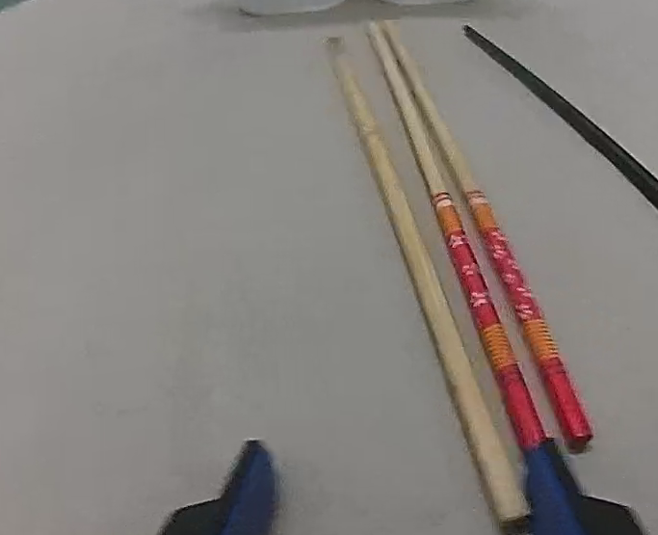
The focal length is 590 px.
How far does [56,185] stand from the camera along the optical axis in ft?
0.708

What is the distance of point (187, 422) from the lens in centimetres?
13.9

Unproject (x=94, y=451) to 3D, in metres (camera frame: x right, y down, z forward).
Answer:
(-0.059, 0.045, 0.134)

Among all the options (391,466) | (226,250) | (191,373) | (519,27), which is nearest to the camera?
(391,466)

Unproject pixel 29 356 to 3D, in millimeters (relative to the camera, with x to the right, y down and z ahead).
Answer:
(-89, 25, 157)

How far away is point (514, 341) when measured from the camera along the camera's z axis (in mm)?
147

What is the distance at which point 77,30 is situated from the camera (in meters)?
0.338

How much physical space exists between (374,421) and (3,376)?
0.109 m

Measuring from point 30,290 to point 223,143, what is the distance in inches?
3.59

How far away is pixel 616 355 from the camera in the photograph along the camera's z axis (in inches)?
5.54

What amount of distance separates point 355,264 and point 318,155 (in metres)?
0.057

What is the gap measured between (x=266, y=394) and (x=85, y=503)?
0.174ft

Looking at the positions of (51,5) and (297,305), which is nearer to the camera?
(297,305)

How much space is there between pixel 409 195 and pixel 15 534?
0.154 metres

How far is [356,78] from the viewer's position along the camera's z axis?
25.1cm

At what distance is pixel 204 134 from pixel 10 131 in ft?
0.364

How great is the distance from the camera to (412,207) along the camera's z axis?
187 mm

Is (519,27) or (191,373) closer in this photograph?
(191,373)

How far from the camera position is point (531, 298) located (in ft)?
0.499

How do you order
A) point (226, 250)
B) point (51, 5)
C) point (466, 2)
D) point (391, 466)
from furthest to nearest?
point (51, 5) > point (466, 2) > point (226, 250) > point (391, 466)

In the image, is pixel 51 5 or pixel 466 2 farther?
pixel 51 5

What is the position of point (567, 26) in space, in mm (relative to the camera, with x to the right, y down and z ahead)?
(128, -135, 288)

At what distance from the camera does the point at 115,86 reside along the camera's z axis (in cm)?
27.1
